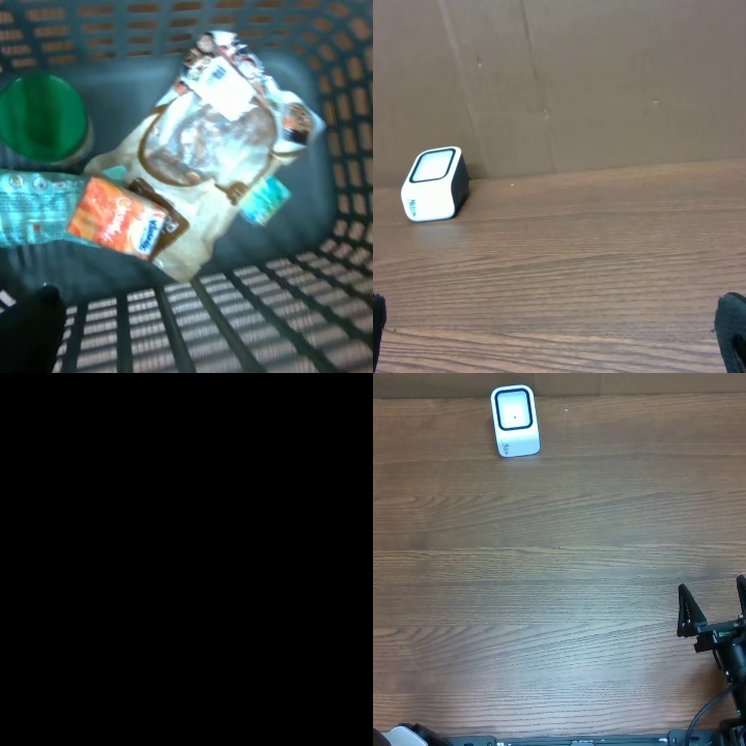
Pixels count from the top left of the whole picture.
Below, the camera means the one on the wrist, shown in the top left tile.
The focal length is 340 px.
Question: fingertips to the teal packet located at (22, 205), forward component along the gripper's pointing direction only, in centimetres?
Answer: Roughly 18.9 centimetres.

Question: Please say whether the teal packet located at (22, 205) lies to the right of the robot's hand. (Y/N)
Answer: N.

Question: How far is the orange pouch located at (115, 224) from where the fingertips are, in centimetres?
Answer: Roughly 19.5 centimetres.

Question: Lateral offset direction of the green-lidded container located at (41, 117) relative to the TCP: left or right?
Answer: Left.

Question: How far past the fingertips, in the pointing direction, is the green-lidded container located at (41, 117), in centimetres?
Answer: Roughly 18.0 centimetres.

